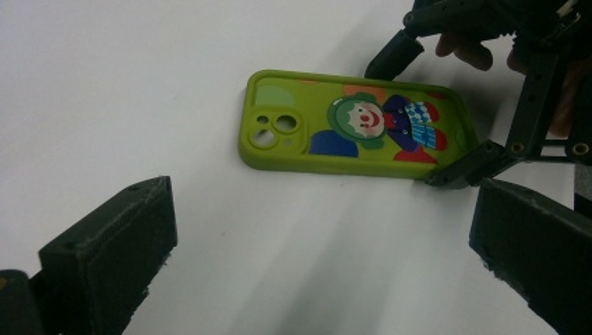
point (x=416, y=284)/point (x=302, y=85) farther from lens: point (x=302, y=85)
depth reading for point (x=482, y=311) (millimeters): 150
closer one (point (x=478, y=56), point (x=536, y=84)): point (x=536, y=84)
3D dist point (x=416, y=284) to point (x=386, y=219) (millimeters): 36
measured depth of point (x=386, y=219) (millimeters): 171
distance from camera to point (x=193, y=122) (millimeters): 195
